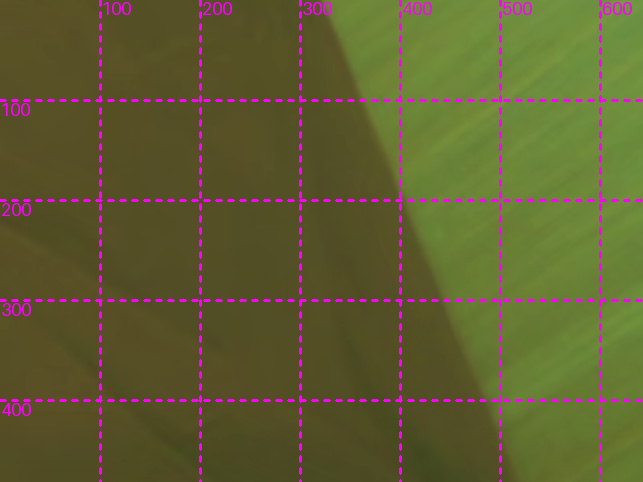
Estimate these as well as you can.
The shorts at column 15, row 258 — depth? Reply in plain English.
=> The z-distance from the camera to the shorts at column 15, row 258 is 0.200 m.
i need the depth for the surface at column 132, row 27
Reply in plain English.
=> Relative to the camera, the surface at column 132, row 27 sits at a depth of 0.202 m.
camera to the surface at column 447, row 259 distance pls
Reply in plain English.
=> Measured from the camera, the surface at column 447, row 259 is 0.189 m away.
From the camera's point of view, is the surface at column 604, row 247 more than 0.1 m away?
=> Yes
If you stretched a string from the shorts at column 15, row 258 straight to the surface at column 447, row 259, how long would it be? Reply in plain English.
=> The distance from the shorts at column 15, row 258 to the surface at column 447, row 259 is 0.078 m.
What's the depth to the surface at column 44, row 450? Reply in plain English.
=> From where the picture was taken, the surface at column 44, row 450 is about 0.196 m away.
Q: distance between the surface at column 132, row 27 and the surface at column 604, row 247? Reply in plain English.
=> The distance of the surface at column 132, row 27 from the surface at column 604, row 247 is about 0.091 m.
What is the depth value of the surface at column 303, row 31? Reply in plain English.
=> Relative to the camera, the surface at column 303, row 31 sits at a depth of 0.197 m.
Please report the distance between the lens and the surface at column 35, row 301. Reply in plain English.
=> The z-distance from the camera to the surface at column 35, row 301 is 0.199 m.
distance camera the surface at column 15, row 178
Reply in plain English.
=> The range from the camera to the surface at column 15, row 178 is 0.202 m.
